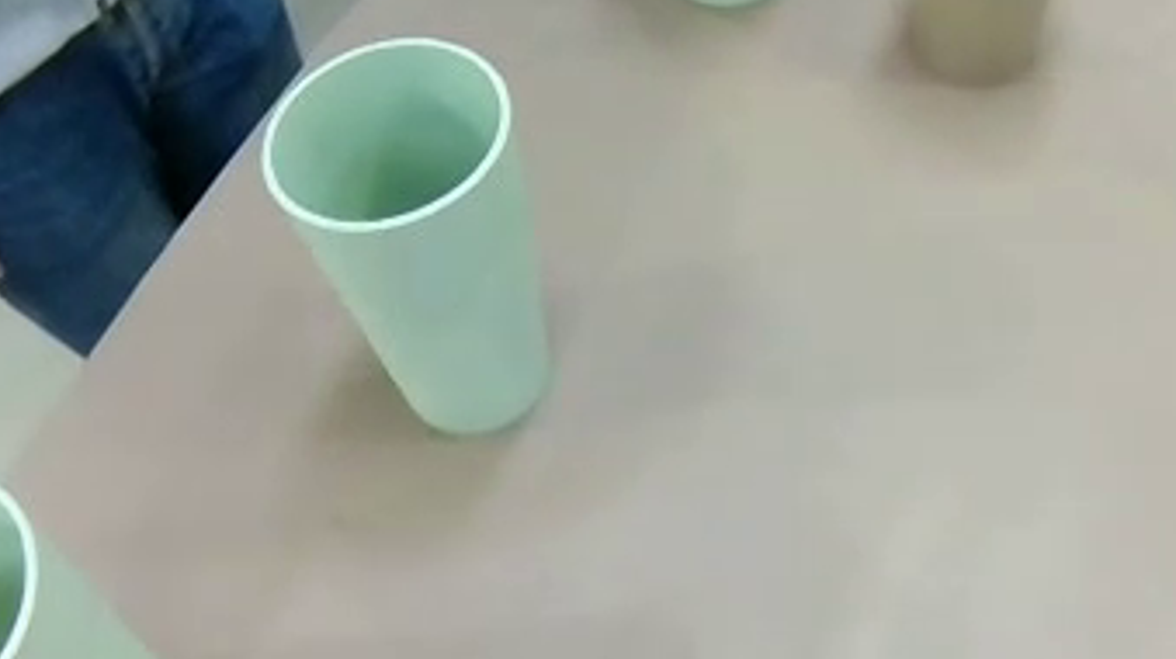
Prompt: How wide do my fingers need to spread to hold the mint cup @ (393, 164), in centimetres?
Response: Around 7.6 centimetres across.

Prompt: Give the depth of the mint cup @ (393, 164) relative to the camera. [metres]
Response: It's about 0.477 metres away.

